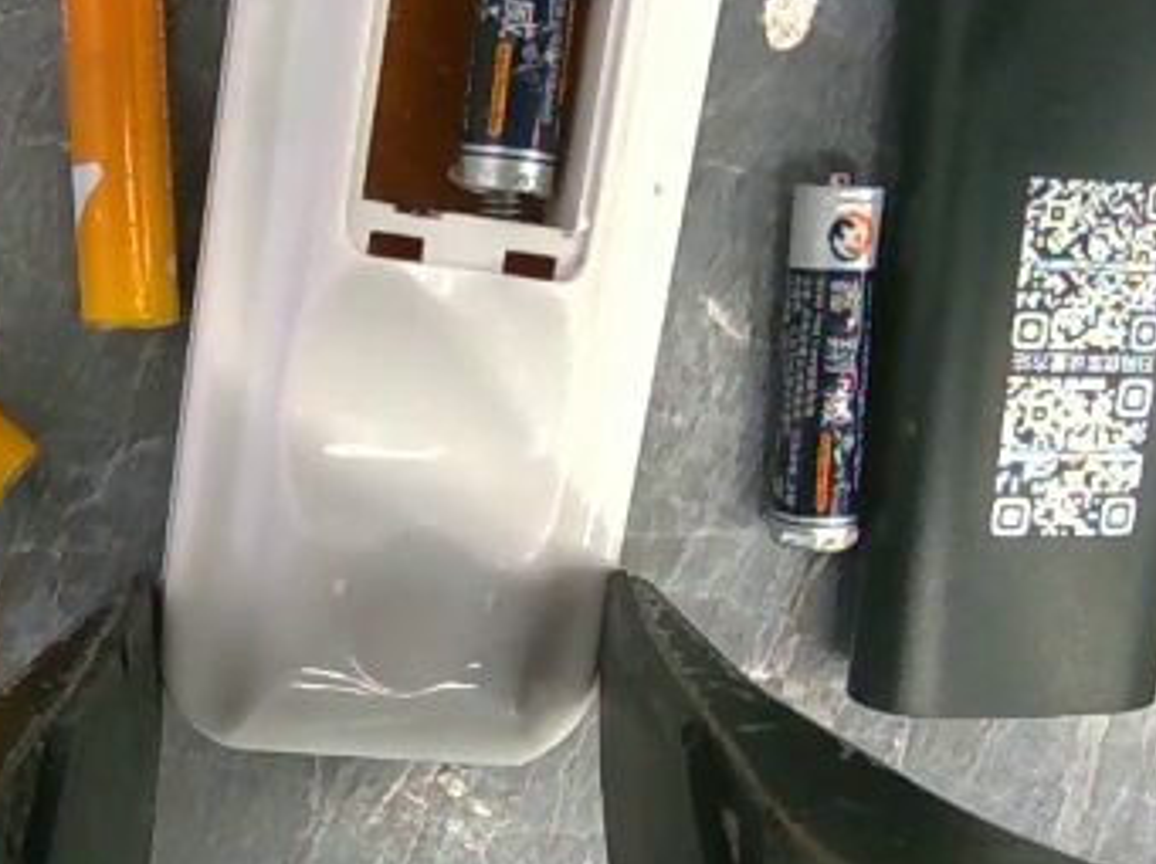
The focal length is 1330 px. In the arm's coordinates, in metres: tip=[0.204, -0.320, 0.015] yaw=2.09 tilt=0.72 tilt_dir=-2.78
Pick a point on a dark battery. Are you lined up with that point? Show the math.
Dark battery: at (825, 357)
Spot straight below the gripper: (383, 620)
Offset right in the picture: about 0.050 m
Offset up in the picture: about 0.029 m
Picture right, in the arm's axes = (cos(yaw), sin(yaw)) = (cos(2.09), sin(2.09)) = (-0.496, 0.868)
Picture up, in the arm's axes = (-sin(yaw), cos(yaw)) = (-0.868, -0.496)
Move = offset right * picture right + offset up * picture up = 0.050 * (-0.496, 0.868) + 0.029 * (-0.868, -0.496) = (-0.050, 0.029) m
New position = tip + move = (0.204, -0.320) + (-0.050, 0.029) = (0.154, -0.291) m
Length of the move = sqrt((-0.050)^2 + 0.029^2) = 0.058 m
Lined up (within 0.02 m)? 0.058 >= 0.02, so no
